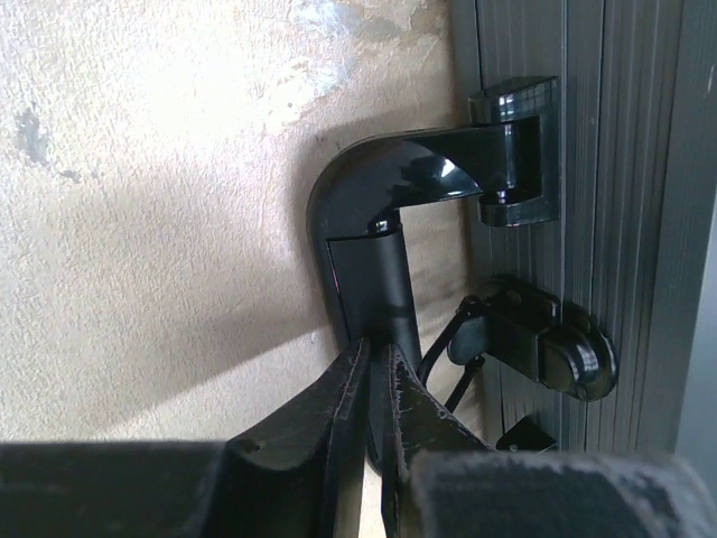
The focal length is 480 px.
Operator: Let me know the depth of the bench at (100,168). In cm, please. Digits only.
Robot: 12.0
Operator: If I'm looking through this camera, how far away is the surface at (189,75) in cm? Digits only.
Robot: 12.3
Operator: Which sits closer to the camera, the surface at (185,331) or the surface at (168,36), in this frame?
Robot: surface at (168,36)
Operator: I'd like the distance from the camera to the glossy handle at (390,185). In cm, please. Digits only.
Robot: 12.9
